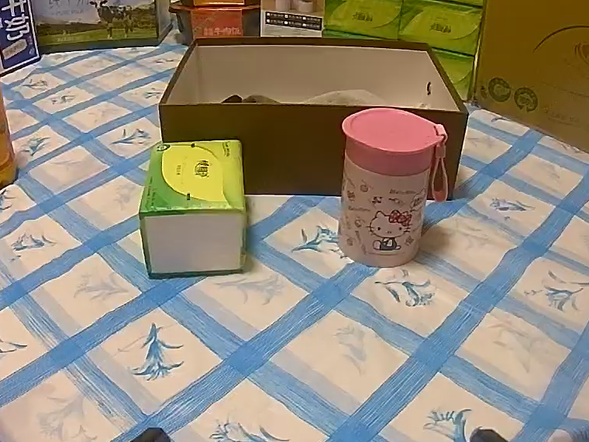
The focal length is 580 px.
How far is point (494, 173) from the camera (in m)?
0.734
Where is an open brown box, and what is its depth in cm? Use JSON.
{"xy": [314, 123], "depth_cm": 60.2}
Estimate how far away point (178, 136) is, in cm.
60.8
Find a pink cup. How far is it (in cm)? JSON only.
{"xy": [389, 187], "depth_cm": 52.5}
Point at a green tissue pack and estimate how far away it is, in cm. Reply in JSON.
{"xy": [194, 207], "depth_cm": 51.2}
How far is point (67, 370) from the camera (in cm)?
46.6
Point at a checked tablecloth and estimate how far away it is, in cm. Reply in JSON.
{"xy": [336, 349], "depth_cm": 50.1}
